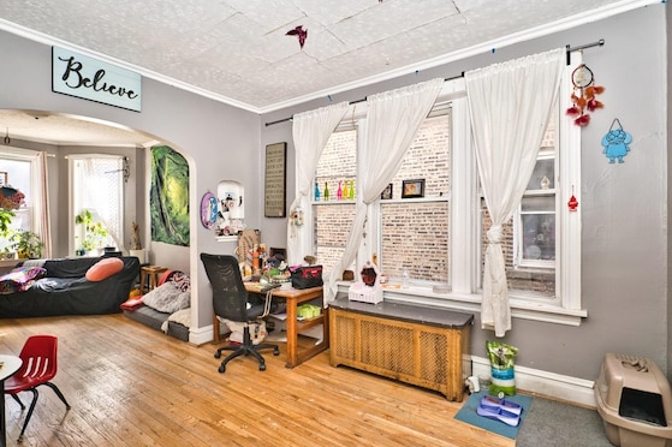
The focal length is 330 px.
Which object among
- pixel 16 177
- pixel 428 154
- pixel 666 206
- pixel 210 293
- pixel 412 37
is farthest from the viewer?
pixel 16 177

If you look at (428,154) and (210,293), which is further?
(210,293)

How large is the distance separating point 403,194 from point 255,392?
2.25 metres

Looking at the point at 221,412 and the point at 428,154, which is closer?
the point at 221,412

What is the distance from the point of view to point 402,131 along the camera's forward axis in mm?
3212

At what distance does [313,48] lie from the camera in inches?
115

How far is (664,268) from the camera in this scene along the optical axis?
2216 mm

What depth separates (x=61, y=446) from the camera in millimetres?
2107

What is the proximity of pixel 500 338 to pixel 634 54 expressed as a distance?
2294 millimetres

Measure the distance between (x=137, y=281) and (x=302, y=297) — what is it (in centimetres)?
420

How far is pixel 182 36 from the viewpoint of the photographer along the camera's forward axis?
2.71 meters

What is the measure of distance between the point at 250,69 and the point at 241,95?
78 centimetres

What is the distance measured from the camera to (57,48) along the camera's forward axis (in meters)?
2.75

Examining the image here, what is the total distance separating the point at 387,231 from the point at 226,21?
2.34 m

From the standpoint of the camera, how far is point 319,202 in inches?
156

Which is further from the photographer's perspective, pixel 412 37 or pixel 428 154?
pixel 428 154

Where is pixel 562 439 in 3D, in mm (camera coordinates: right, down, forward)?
(1437, 1371, 2120)

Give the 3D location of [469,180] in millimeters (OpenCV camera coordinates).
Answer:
(1183, -379, 2947)

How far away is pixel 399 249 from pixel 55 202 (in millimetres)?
6636

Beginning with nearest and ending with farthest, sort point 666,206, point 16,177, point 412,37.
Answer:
point 666,206, point 412,37, point 16,177

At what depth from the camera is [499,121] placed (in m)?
2.73

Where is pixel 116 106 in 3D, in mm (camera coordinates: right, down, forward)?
(-2065, -1101, 3127)

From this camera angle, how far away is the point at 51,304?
4907 millimetres
